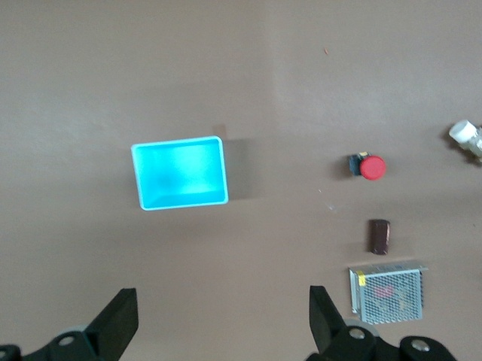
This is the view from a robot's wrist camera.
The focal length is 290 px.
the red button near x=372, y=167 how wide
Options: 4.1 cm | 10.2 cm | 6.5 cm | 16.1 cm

4.1 cm

